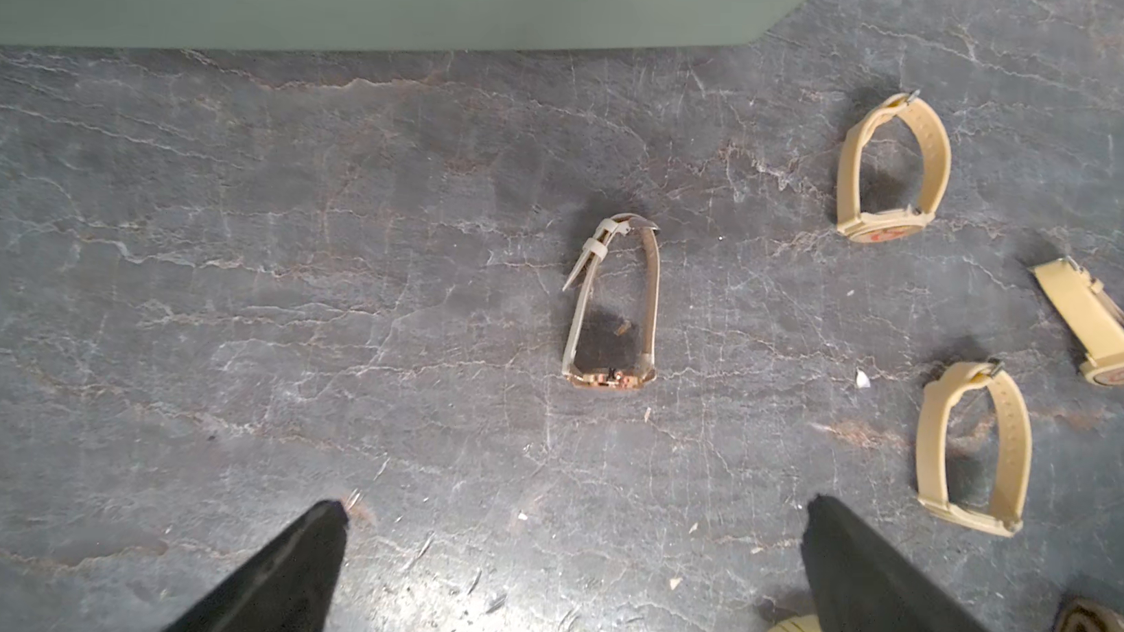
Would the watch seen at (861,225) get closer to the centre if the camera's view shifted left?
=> no
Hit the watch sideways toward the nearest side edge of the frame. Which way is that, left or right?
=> right
